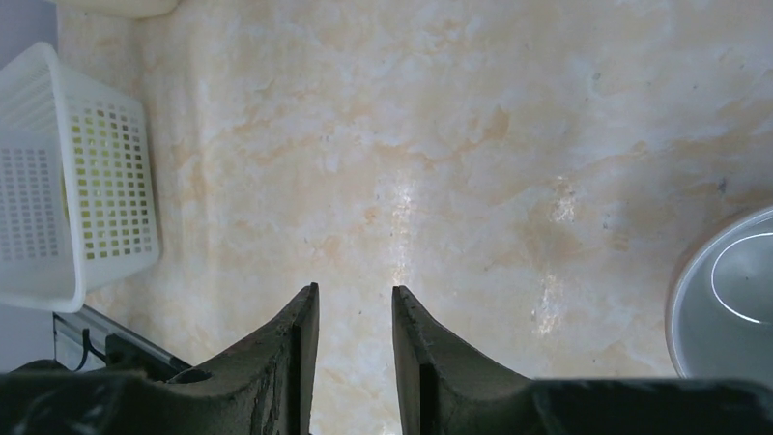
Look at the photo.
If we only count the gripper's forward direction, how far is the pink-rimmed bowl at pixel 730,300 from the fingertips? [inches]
1.0in.
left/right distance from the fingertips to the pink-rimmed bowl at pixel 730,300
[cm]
18.2cm right.
